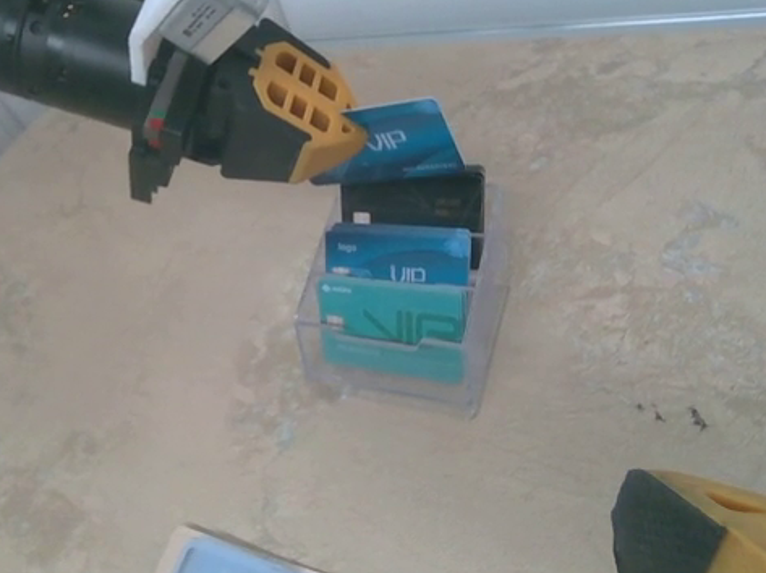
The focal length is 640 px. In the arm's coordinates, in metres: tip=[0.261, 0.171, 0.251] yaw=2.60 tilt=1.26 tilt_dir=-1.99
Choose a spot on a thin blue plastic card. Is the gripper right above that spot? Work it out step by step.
Thin blue plastic card: at (410, 135)
Going straight down, the gripper lands: below the image
Offset right in the image ≈ 0.019 m
Offset up in the image ≈ 0.211 m
Image right, in the arm's axes = (cos(yaw), sin(yaw)) = (cos(2.60), sin(2.60)) = (-0.857, 0.516)
Image up, in the arm's axes = (-sin(yaw), cos(yaw)) = (-0.516, -0.857)
Move = offset right × image right + offset up × image up = 0.019 × (-0.857, 0.516) + 0.211 × (-0.516, -0.857) = (-0.125, -0.171) m
Target = tip + move = (0.261, 0.171) + (-0.125, -0.171) = (0.136, 0.000) m
Distance to move = √((-0.125)² + (-0.171)²) = 0.212 m
Lined up (within 0.02 m)? 0.212 ≥ 0.02, so no
